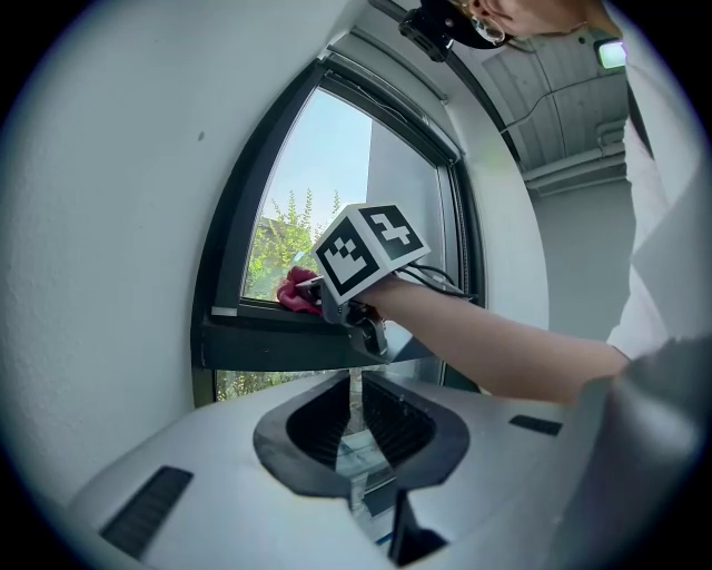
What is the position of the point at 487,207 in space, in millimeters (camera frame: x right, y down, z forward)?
(554, -330, 540)

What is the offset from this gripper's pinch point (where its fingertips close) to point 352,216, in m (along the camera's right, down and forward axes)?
(-0.009, -0.108, 0.014)

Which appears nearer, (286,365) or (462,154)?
(286,365)

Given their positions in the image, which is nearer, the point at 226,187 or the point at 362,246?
the point at 362,246

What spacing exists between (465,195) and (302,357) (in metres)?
0.840

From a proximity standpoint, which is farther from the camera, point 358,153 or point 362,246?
point 358,153

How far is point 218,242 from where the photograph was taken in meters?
0.170

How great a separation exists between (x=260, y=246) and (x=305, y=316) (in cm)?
17.2

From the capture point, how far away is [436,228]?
2.219 ft

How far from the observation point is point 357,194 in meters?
0.432

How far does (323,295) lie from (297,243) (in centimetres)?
21.1

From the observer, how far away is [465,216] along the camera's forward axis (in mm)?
583

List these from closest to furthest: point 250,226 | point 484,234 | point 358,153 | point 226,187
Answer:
point 226,187 < point 250,226 < point 358,153 < point 484,234

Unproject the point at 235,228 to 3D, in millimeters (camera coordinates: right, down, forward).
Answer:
(-158, -78, 189)

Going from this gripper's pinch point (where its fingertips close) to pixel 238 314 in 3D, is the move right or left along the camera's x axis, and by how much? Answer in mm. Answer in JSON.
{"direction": "left", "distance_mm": 153}

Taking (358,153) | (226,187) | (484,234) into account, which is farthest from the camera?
(484,234)

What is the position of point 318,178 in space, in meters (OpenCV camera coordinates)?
(-0.086, -0.269, 0.365)

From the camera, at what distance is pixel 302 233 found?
342 mm

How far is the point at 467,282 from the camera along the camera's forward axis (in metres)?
0.540

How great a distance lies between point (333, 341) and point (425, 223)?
1.985 feet

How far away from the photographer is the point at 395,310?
6.05 inches

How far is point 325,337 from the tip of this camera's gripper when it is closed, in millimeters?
160

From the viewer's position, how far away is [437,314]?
0.440ft

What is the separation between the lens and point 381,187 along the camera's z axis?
490 mm

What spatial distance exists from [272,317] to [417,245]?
7.71 inches

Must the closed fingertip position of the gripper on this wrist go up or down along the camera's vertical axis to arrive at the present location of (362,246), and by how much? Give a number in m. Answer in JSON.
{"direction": "up", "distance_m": 0.085}

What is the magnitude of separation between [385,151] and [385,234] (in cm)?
61.5
